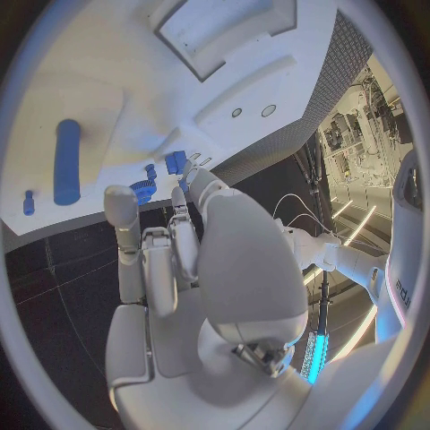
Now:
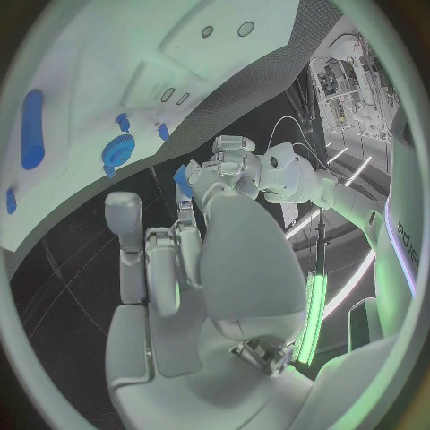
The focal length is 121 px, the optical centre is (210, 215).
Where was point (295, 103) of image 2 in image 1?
[303, 165]
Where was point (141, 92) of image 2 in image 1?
[171, 153]
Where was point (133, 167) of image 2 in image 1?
[149, 206]
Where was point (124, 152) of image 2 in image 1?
[146, 195]
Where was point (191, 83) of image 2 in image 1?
[214, 150]
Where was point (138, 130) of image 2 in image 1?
[162, 179]
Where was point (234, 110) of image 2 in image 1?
[247, 170]
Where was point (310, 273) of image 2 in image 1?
[311, 333]
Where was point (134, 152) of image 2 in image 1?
[154, 196]
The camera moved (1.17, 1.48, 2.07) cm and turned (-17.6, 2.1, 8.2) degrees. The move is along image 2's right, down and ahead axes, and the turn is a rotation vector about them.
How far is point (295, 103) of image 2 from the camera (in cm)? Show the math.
Same point in image 1: (303, 165)
Lens distortion: too large to triangulate
Estimated depth ≈ 43.3 cm
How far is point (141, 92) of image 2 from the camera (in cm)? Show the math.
Same point in image 1: (171, 153)
Lens distortion: too large to triangulate
Estimated depth ≈ 9.4 cm
